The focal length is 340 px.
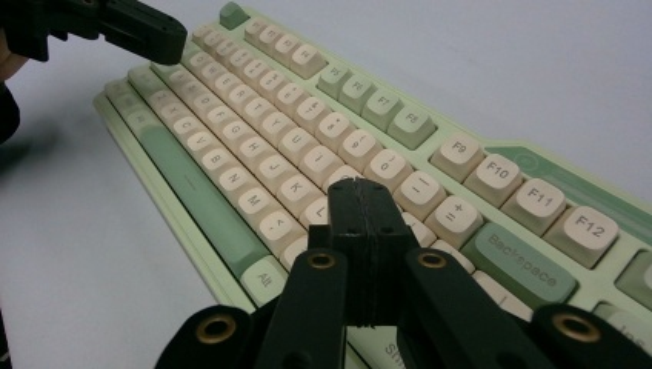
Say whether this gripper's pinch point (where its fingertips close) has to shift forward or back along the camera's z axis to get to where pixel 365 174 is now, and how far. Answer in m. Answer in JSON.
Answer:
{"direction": "forward", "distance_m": 0.049}

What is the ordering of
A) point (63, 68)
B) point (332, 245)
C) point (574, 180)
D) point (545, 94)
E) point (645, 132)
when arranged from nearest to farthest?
point (332, 245)
point (574, 180)
point (645, 132)
point (545, 94)
point (63, 68)

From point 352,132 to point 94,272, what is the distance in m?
0.161

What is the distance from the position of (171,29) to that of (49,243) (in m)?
0.146

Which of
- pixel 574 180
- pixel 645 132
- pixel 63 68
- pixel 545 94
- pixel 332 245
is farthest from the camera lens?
pixel 63 68

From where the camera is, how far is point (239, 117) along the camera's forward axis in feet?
0.652

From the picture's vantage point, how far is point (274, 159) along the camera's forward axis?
6.82 inches

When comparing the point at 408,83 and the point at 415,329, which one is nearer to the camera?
the point at 415,329

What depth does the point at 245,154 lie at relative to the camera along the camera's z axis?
0.581 ft

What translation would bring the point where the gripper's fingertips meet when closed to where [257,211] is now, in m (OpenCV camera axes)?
(-0.040, 0.006, 0.044)

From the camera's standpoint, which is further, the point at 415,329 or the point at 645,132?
the point at 645,132

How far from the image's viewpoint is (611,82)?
212mm

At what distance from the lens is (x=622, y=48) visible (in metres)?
0.228

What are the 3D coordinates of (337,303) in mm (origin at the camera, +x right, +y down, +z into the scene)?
(2, 20, 56)

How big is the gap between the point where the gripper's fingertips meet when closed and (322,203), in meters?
0.043

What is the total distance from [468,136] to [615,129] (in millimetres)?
108

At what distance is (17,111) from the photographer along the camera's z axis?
247mm

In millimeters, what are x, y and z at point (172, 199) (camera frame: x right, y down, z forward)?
(-80, 8, 175)

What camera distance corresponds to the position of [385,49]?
26.3cm

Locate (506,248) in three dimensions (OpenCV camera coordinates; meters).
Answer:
(0.068, 0.024, 0.125)

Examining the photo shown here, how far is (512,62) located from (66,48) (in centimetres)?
41.5

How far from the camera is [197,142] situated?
190mm

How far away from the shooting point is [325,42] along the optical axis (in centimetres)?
28.2

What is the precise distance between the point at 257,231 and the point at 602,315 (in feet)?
0.436

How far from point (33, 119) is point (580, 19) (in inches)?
17.43

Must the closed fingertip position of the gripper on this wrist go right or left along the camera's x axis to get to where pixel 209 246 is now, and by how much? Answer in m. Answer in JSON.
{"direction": "left", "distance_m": 0.063}

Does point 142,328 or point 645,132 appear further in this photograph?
point 645,132
